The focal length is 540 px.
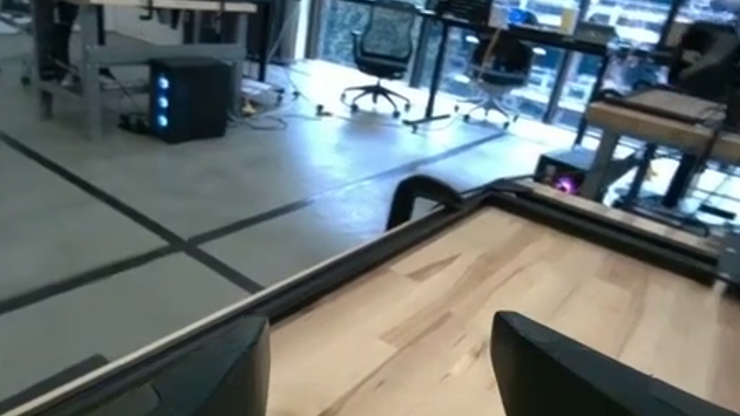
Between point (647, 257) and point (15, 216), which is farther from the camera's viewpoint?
point (15, 216)

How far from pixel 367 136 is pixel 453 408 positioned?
12.990ft

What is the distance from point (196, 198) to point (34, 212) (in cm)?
74.3

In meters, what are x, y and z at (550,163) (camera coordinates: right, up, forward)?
(0.843, 0.208, 2.627)

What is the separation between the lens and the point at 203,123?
3.516m

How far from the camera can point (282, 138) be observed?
152.97 inches

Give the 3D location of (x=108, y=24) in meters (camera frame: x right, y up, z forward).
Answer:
(-1.759, 1.238, 3.552)

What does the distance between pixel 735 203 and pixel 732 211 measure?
0.191 feet

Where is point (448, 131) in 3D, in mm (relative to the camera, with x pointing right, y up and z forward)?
(688, 673, 4912)

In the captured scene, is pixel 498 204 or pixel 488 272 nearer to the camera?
pixel 488 272

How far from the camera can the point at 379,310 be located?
514 millimetres

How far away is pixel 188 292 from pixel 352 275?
152.1 centimetres

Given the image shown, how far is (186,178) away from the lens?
2.933m

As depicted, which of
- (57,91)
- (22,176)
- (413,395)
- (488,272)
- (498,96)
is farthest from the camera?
(498,96)

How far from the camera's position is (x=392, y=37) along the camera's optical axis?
5.094 meters

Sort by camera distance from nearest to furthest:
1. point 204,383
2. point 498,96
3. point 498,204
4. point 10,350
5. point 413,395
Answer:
point 204,383 < point 413,395 < point 498,204 < point 10,350 < point 498,96

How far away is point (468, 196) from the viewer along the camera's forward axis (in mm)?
799

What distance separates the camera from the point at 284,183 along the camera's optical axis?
3090mm

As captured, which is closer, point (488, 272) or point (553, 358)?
point (553, 358)

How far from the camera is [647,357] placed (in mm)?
522

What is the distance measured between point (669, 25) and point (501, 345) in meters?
3.703

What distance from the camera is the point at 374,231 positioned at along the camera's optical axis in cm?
268.2

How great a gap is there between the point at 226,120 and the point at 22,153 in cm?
126.5
